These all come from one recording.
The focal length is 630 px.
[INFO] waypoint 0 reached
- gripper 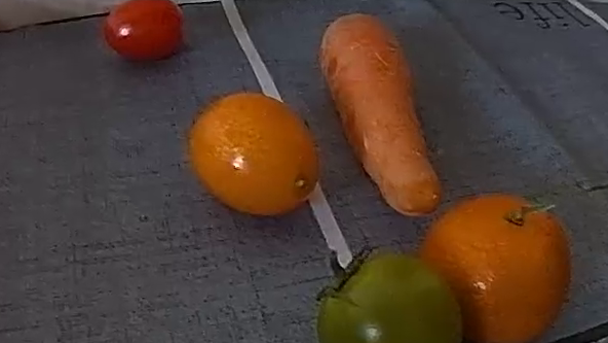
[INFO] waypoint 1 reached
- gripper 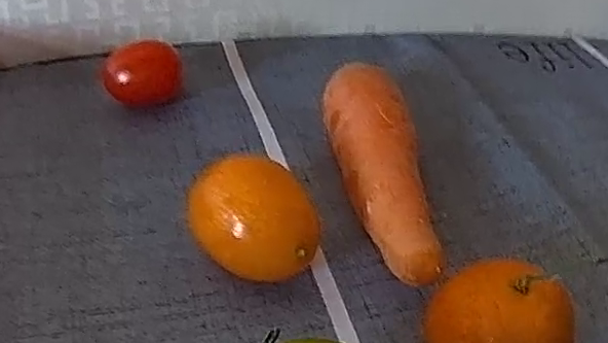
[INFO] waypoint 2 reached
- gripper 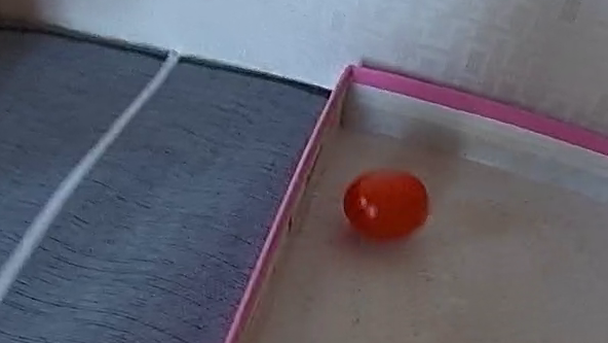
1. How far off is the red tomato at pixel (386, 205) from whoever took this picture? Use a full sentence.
Measured from the camera, the red tomato at pixel (386, 205) is 0.220 m away.
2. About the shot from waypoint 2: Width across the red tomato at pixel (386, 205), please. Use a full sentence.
The width of the red tomato at pixel (386, 205) is 0.031 m.
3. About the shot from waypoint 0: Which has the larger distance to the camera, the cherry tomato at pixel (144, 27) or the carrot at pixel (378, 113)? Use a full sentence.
For the cherry tomato at pixel (144, 27) versus the carrot at pixel (378, 113), the deeper object is the cherry tomato.
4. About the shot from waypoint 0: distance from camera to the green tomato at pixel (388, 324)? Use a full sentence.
The green tomato at pixel (388, 324) is at a depth of 0.132 m.
